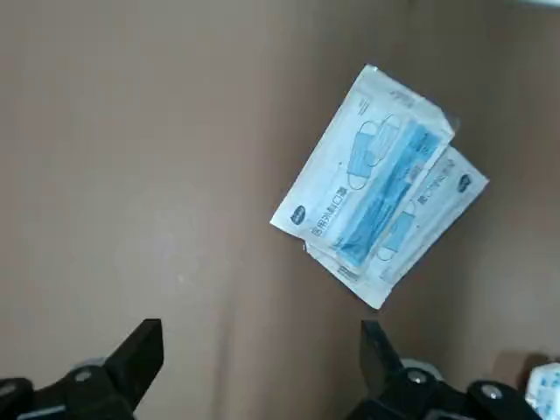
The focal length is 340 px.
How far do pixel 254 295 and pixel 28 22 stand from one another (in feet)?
1.48

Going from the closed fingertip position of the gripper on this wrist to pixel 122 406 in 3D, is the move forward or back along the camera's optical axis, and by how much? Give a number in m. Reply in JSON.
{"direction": "back", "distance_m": 0.079}

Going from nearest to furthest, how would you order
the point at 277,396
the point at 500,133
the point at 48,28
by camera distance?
the point at 48,28 < the point at 500,133 < the point at 277,396

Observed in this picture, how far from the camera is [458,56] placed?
0.46 meters

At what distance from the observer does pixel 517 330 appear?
535 mm

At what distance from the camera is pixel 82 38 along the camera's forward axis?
419mm

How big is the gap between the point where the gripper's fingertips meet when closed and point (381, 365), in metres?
0.06

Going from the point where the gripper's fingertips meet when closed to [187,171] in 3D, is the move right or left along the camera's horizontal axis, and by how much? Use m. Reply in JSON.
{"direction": "left", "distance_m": 0.118}

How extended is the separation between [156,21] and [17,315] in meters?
0.44

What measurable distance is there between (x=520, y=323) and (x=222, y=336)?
467mm

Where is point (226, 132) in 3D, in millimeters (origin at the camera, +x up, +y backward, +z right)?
(109, -451, -74)

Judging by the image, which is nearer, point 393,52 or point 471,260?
point 393,52

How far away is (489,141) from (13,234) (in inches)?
26.38

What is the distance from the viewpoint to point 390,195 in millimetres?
453

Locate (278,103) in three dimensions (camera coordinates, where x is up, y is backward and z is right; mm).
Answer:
(148, -450, -4)

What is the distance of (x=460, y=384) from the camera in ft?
1.78

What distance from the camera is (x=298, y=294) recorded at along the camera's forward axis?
1.628ft

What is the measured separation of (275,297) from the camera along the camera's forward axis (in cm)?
49.4

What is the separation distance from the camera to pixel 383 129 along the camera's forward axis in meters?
0.45

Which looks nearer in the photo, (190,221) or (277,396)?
(190,221)

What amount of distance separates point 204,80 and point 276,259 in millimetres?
259

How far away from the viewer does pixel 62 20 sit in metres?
0.41

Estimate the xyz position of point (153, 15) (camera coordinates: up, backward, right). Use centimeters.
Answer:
(25.0, -42.2, -16.0)

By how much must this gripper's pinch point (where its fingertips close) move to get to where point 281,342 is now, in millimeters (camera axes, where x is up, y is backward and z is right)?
(-140, -351, 8)

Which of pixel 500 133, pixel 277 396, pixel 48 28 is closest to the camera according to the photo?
pixel 48 28

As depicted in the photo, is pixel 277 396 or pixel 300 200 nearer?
pixel 300 200

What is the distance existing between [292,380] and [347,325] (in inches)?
4.76
